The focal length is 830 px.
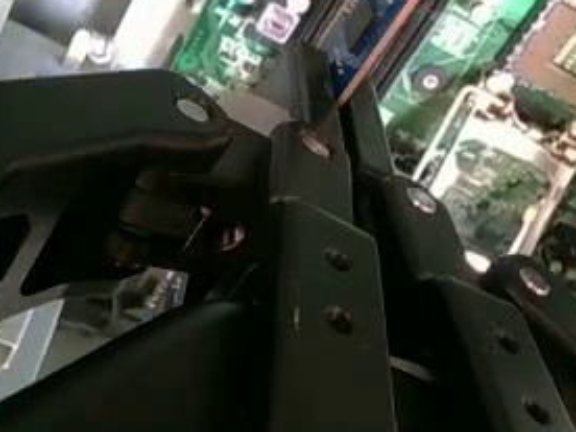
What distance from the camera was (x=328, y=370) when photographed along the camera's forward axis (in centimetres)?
7.6

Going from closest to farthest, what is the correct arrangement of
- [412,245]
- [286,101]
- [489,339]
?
1. [489,339]
2. [412,245]
3. [286,101]

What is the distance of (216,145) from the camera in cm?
11.1

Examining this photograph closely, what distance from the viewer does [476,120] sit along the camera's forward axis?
284 mm

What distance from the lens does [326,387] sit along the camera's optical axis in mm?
74

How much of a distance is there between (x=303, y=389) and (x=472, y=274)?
0.051m

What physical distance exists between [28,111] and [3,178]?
0.042ft

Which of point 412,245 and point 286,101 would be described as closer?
point 412,245

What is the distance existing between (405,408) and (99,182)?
0.044 m

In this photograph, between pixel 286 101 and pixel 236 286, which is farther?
pixel 286 101

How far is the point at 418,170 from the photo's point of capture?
287 millimetres

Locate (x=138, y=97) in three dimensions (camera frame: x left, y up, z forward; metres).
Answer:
(0.019, 0.016, 0.106)

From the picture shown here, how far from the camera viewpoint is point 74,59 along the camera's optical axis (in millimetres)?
269

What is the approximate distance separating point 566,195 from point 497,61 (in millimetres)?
63

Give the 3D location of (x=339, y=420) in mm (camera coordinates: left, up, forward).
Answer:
(-4, -17, 71)

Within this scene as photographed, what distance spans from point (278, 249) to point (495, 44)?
0.204 meters

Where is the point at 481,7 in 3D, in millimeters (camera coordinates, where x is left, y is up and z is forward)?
(-62, 67, 260)

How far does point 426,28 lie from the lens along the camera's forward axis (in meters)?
0.262

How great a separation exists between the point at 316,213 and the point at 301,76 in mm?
48

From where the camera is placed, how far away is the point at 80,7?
279 millimetres

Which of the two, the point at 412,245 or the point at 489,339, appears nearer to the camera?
the point at 489,339

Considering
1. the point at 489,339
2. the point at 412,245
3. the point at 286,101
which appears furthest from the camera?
the point at 286,101

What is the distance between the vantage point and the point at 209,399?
3.02 inches
